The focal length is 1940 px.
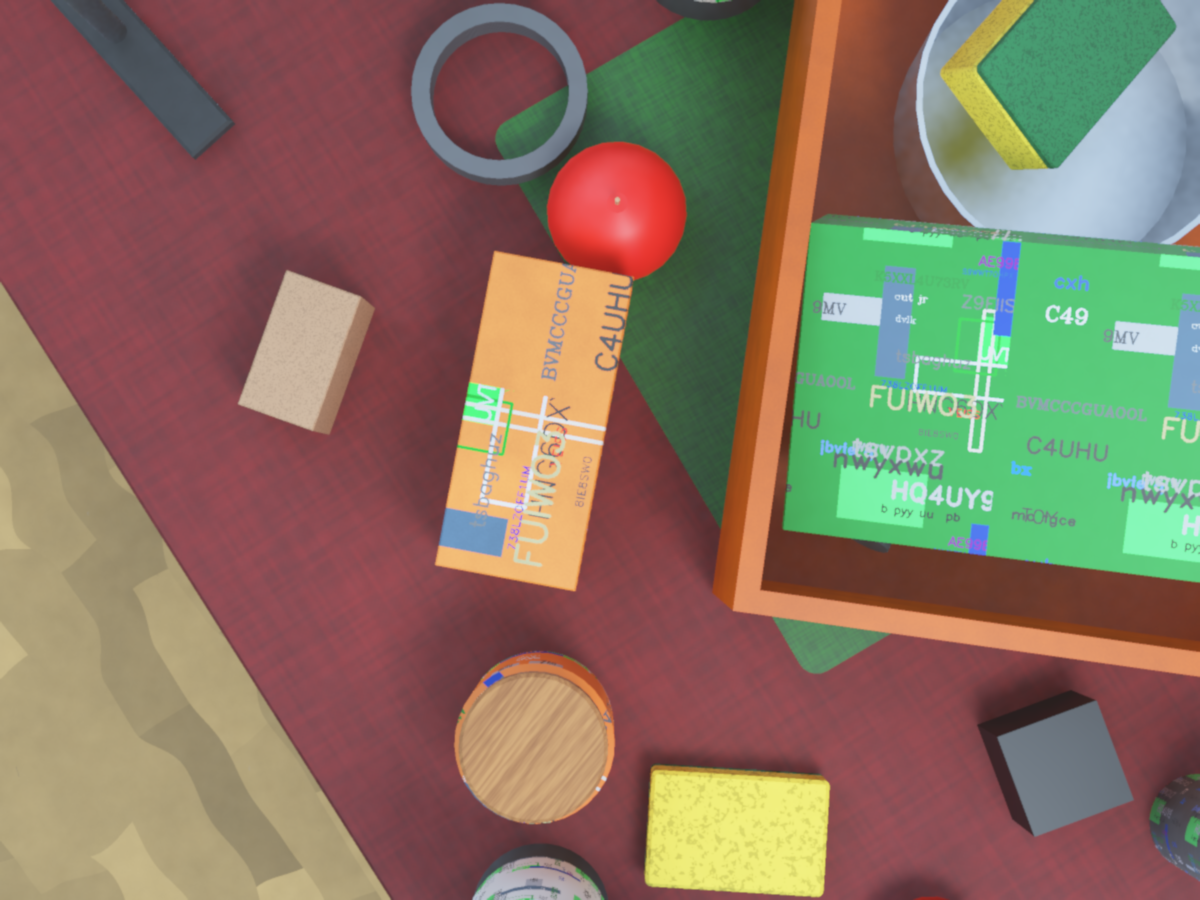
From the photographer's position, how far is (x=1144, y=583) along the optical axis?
1.069 metres

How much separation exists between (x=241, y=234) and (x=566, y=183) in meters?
0.192

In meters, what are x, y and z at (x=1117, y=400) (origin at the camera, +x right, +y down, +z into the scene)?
(0.239, -0.023, 0.893)

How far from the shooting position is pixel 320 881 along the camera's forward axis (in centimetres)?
172.2

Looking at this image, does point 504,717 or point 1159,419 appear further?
point 504,717

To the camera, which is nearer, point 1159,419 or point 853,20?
point 1159,419

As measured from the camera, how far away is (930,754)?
1070 millimetres

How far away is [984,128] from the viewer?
0.968m

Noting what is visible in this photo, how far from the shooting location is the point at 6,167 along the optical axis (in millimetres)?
1079

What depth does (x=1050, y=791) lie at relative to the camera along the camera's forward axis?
1014 millimetres

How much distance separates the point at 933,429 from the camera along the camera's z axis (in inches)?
36.10

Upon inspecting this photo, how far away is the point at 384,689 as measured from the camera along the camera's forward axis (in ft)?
3.515

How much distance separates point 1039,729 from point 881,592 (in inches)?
4.51

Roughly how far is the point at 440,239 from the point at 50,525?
0.788m

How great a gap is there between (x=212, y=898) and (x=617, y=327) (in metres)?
0.939

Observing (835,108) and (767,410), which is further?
(835,108)

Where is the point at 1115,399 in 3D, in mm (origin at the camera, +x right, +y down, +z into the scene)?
(238, -23, 894)
